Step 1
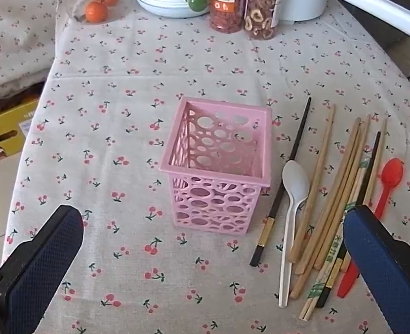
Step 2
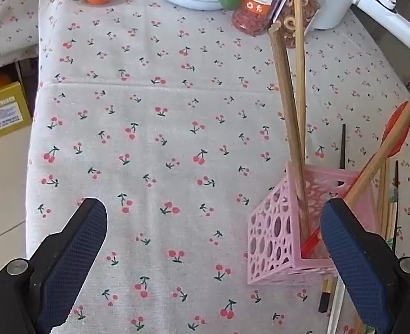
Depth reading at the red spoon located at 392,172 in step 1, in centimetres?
The distance from the camera to the red spoon located at 392,172 in step 1 comes out to 32.6 cm.
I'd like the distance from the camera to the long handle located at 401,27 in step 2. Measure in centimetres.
The camera sees the long handle located at 401,27 in step 2 at a depth of 41.2 cm.
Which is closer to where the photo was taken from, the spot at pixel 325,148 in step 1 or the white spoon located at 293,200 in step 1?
Of the two, the spot at pixel 325,148 in step 1 and the white spoon located at 293,200 in step 1, the one nearest the camera is the white spoon located at 293,200 in step 1.
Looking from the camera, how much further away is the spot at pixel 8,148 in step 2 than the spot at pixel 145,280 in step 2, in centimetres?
The camera's distance to the spot at pixel 8,148 in step 2 is greater than its distance to the spot at pixel 145,280 in step 2 by 32.9 cm.
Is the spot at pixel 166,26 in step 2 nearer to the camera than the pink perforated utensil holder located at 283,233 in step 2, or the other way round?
Comparing the pink perforated utensil holder located at 283,233 in step 2 with the spot at pixel 166,26 in step 2, the nearer to the camera is the pink perforated utensil holder located at 283,233 in step 2.
